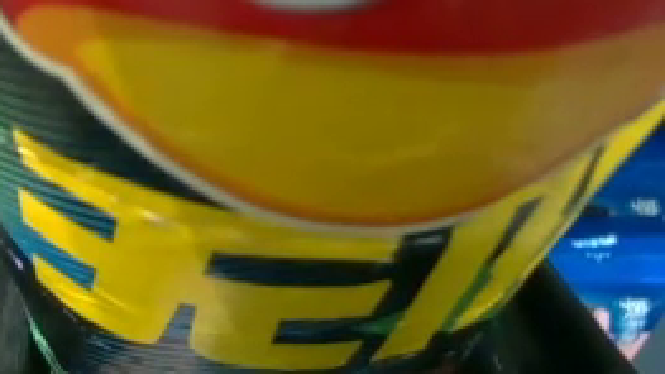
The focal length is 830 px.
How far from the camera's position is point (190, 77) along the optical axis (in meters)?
0.046

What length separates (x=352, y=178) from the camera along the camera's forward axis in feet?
0.176

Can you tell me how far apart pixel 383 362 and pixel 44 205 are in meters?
0.034

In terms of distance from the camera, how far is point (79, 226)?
2.31 inches

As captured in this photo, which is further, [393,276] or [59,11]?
[393,276]

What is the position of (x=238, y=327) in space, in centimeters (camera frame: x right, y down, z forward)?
(-0.8, 1.1, 6.7)

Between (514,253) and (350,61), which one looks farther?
(514,253)

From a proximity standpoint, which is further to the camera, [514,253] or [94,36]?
[514,253]

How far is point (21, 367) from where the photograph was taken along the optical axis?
0.253 ft

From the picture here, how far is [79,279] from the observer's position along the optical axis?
2.55 inches

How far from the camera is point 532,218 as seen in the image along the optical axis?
0.063 metres

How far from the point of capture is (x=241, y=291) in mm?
63

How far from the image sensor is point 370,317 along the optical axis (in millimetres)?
69

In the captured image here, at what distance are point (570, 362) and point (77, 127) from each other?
0.058 metres

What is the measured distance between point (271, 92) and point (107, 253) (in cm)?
2.2

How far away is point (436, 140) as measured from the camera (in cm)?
5.2

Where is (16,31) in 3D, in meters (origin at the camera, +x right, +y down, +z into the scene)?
(-0.018, -0.009, 0.045)

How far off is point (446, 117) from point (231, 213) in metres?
0.015

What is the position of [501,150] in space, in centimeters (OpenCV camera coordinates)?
(1.0, -0.2, 5.4)
